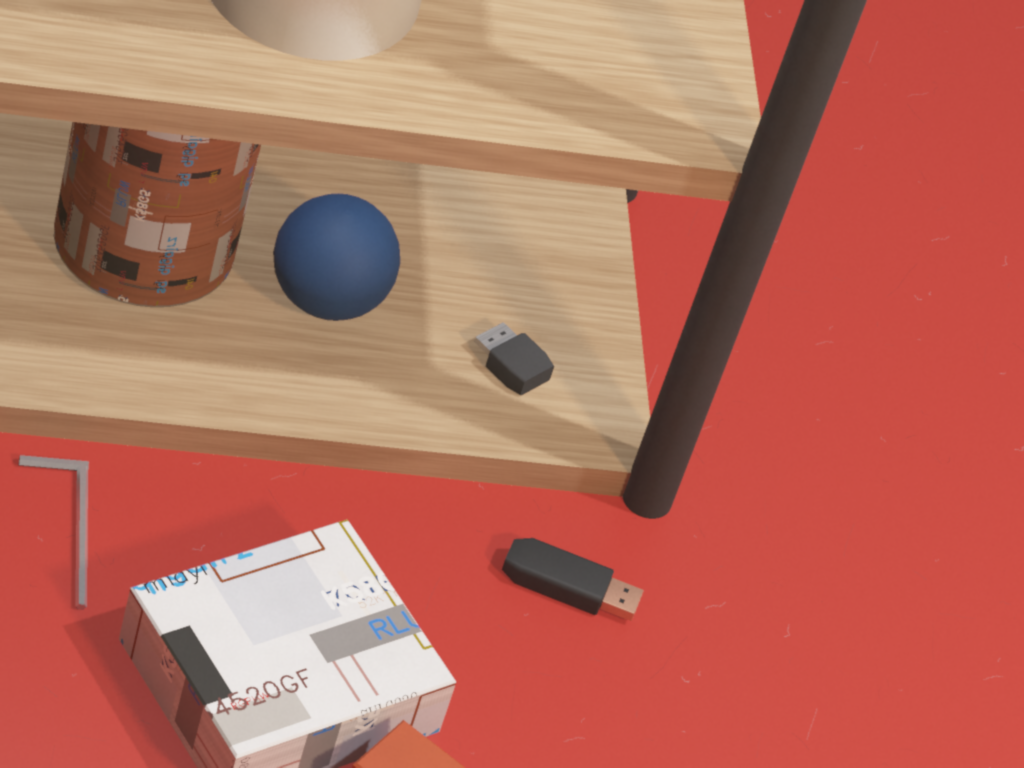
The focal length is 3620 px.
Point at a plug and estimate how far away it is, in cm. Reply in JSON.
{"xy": [515, 359], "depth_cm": 130.1}
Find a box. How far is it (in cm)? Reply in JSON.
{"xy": [285, 655], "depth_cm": 117.9}
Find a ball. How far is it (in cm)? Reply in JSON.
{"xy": [336, 257], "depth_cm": 127.4}
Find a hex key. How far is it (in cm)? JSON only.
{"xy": [80, 515], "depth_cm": 123.3}
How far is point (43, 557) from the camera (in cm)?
122.2
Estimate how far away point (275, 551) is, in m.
1.208
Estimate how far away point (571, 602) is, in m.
1.255
